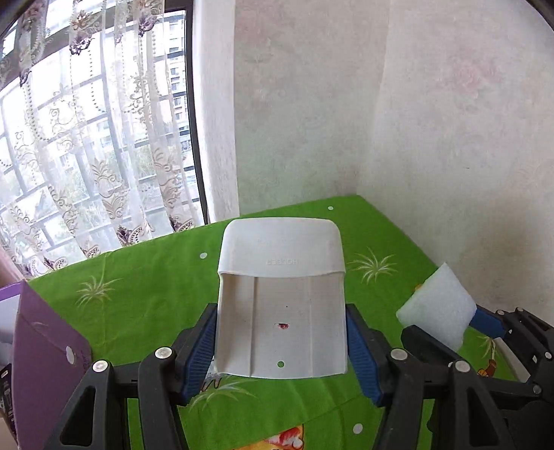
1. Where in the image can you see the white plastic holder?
(282,300)
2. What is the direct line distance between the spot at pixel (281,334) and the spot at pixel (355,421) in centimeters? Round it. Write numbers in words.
Fourteen centimetres
